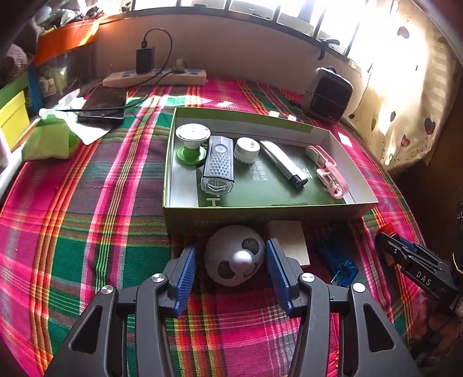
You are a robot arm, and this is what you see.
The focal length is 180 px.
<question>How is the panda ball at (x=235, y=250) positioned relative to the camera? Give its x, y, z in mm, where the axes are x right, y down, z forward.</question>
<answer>(3, 34, 110)</answer>
